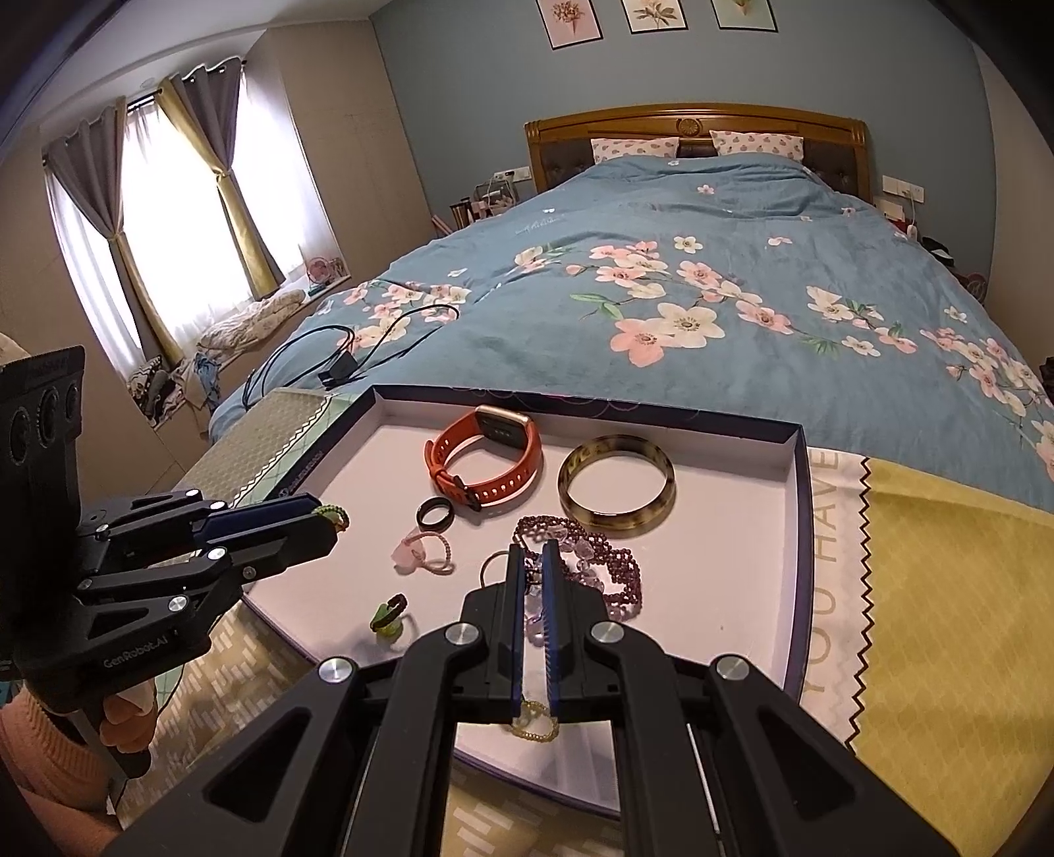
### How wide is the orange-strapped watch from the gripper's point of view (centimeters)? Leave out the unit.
7

